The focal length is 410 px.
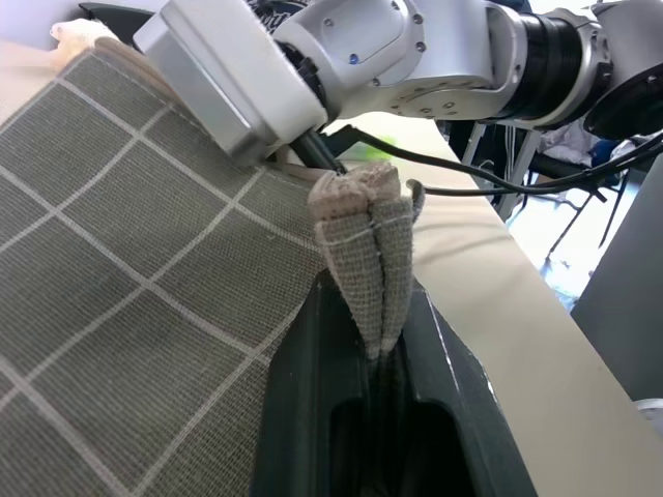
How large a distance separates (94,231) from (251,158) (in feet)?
0.15

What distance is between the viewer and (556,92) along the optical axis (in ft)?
0.74

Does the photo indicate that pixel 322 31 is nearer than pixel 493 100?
Yes

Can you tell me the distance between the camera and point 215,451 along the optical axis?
0.261ft

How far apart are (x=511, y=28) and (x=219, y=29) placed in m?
0.17

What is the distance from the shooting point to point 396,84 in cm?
17.8

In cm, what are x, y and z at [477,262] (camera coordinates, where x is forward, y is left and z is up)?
(26.8, -9.7, -0.6)

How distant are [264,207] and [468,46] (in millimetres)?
142

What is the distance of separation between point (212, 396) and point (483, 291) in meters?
0.19

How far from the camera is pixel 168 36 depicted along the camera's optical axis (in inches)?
3.92

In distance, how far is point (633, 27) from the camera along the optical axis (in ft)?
0.73

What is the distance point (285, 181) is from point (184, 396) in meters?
0.07

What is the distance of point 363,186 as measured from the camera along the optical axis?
0.06 metres

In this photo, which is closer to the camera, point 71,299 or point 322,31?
point 71,299

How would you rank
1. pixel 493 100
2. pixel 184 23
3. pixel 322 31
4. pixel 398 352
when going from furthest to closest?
pixel 493 100, pixel 322 31, pixel 184 23, pixel 398 352

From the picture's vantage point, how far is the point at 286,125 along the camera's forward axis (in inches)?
4.14

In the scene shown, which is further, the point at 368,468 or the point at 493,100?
the point at 493,100

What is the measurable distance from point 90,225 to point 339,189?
0.09 metres

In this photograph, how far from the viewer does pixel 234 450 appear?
0.08 meters

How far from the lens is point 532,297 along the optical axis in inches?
9.60

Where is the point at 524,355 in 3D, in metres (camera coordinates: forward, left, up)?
(0.199, -0.095, -0.050)

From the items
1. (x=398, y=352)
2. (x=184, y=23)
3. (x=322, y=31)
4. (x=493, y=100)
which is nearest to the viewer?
(x=398, y=352)

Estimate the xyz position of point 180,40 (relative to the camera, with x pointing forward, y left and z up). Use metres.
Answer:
(0.099, 0.036, 0.052)
